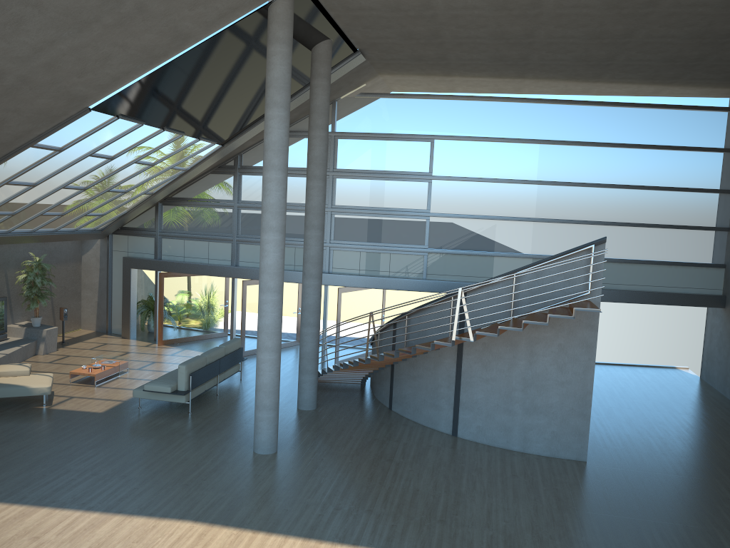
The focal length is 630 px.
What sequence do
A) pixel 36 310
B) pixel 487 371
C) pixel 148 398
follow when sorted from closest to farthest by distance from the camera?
pixel 487 371, pixel 148 398, pixel 36 310

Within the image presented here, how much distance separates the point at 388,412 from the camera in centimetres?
1229

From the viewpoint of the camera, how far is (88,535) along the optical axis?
7.24 meters

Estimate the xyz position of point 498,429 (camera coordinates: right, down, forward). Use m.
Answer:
(2.25, 2.62, 10.64)

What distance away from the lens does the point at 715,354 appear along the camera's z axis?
51.0ft

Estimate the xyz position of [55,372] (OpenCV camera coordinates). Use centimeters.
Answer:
(-679, 217, 1387)

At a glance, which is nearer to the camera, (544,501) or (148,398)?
(544,501)

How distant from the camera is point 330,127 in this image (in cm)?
1566

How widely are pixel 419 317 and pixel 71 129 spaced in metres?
6.73

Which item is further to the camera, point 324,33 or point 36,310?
point 36,310

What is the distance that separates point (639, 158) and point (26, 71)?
12972 mm

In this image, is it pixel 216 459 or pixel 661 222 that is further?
pixel 661 222

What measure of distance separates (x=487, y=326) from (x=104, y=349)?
34.5 feet

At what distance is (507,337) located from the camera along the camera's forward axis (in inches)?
412

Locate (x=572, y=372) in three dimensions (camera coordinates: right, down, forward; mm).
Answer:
(3328, 1575, 10158)

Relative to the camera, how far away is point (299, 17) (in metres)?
10.1

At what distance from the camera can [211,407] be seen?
39.4ft

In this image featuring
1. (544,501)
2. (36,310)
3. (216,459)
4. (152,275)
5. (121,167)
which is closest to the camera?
(544,501)

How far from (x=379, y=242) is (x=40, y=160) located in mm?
7699

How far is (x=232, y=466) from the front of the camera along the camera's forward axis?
937 centimetres

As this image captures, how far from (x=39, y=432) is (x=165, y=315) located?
22.4 ft

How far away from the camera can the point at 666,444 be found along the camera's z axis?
11.3 meters

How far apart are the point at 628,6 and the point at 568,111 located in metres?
5.63
